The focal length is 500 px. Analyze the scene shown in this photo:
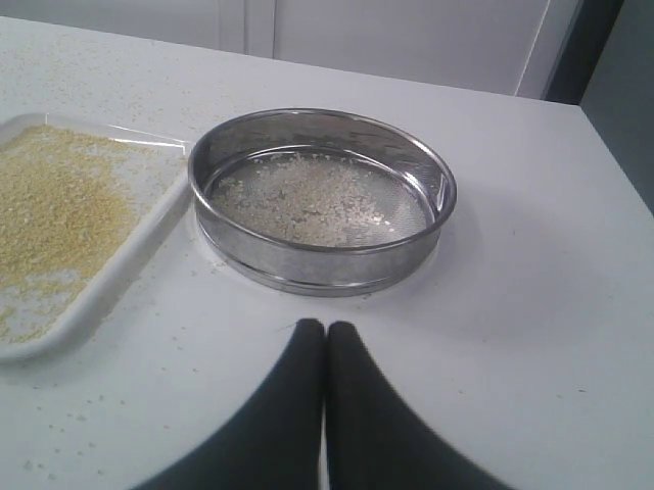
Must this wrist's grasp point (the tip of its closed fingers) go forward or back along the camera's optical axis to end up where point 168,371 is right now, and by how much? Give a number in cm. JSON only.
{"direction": "forward", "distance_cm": 16.3}

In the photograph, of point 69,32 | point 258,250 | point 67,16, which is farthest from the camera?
point 67,16

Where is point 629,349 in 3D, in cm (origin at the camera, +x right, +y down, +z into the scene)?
(19.7, 8.2, 32.9)

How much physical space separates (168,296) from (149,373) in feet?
0.196

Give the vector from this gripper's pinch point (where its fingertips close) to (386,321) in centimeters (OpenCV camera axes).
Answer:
(4.1, 3.2, 20.9)

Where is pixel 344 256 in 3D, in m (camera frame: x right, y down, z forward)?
(0.012, 0.021, 0.315)

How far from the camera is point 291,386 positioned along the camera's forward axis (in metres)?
0.085

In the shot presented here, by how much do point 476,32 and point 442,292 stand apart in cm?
70.5

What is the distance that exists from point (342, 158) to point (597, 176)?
262 millimetres

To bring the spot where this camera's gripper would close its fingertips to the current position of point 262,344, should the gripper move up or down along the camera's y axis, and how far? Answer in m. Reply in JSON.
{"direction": "down", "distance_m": 0.042}

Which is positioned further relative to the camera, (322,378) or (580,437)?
(580,437)

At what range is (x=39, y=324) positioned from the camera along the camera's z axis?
0.299m

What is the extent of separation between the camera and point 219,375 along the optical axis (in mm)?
284

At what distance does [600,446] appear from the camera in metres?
0.270

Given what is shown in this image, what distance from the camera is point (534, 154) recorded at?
54.6cm

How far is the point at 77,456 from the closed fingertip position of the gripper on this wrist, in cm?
18.5

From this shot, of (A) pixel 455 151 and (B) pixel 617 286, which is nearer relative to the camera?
(B) pixel 617 286

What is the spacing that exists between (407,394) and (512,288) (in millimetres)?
130

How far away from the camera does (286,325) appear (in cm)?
31.8

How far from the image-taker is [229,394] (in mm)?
275

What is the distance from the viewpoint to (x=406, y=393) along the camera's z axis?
11.26 inches

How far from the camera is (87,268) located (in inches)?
13.39

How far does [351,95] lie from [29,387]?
480 mm

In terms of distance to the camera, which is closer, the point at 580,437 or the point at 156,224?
the point at 580,437

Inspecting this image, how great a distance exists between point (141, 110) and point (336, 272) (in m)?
0.339

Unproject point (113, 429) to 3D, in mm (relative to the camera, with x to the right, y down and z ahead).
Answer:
(-105, 103, 253)

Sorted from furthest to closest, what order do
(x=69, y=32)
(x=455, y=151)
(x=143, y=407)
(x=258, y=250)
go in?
(x=69, y=32), (x=455, y=151), (x=258, y=250), (x=143, y=407)
